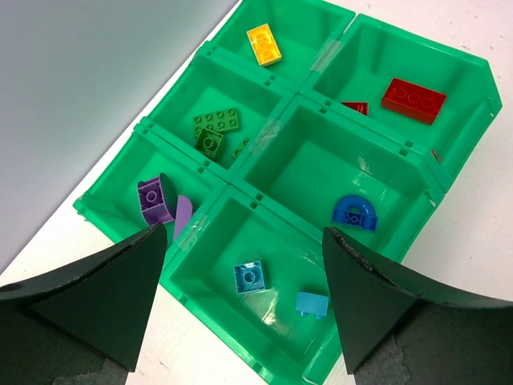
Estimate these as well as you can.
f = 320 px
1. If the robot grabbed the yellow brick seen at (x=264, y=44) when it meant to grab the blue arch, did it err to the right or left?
Left.
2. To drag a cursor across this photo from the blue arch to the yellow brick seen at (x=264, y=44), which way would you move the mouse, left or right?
Left.
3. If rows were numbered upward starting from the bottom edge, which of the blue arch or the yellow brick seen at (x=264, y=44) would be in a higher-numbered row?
The yellow brick.
